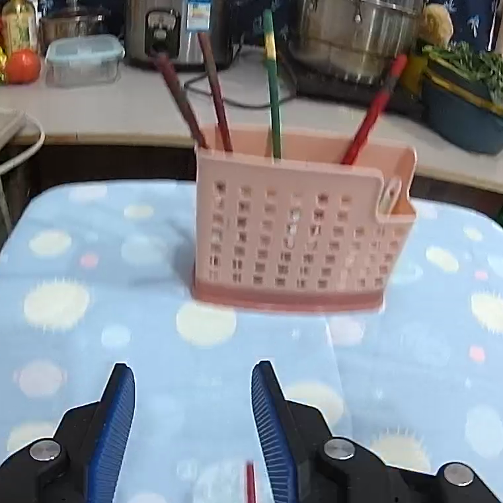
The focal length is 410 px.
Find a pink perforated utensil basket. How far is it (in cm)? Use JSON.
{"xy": [298, 232], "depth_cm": 30.3}
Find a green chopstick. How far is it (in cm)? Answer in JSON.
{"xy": [269, 20], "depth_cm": 27.8}
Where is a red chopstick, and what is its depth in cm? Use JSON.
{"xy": [386, 89], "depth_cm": 27.9}
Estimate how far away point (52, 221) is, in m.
0.454
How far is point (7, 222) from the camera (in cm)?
64.2
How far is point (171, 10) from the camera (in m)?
0.668
